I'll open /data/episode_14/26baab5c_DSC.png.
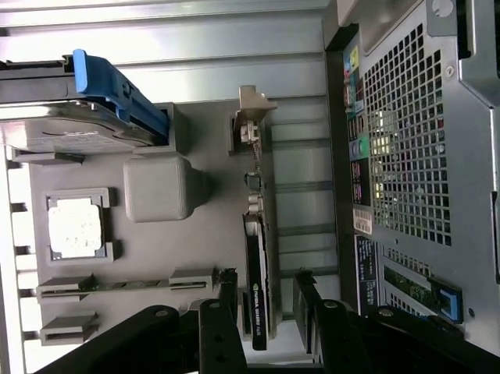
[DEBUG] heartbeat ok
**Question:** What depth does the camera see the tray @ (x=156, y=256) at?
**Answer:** roughly 27.5 centimeters

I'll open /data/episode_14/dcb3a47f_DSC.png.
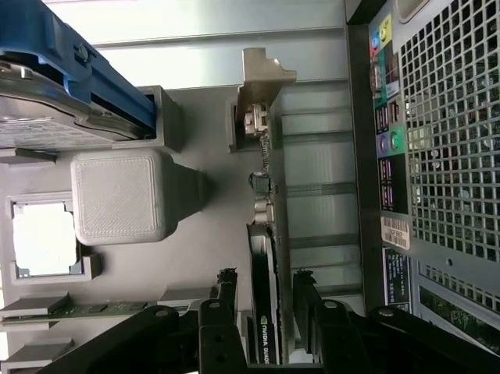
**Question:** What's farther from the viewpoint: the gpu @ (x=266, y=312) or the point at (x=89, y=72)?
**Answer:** the gpu @ (x=266, y=312)

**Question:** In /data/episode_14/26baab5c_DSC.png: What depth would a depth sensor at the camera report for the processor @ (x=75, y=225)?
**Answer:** roughly 25.9 centimeters

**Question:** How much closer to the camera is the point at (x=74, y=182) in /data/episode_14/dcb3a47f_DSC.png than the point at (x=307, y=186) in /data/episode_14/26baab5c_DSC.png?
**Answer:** 19.1 centimeters

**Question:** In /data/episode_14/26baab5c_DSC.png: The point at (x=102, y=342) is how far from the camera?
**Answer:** roughly 8.3 centimeters

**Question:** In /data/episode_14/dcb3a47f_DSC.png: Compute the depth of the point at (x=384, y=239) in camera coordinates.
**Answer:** roughly 21.5 centimeters

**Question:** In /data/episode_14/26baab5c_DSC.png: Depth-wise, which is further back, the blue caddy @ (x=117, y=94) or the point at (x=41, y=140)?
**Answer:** the point at (x=41, y=140)

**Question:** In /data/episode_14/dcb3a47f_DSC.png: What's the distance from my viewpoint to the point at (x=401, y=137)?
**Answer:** roughly 18.5 centimeters

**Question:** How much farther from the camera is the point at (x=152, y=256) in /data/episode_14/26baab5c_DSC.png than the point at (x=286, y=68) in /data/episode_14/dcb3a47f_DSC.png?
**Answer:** 4.1 centimeters

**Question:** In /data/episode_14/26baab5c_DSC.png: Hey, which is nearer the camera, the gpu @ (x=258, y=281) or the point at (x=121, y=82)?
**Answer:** the point at (x=121, y=82)

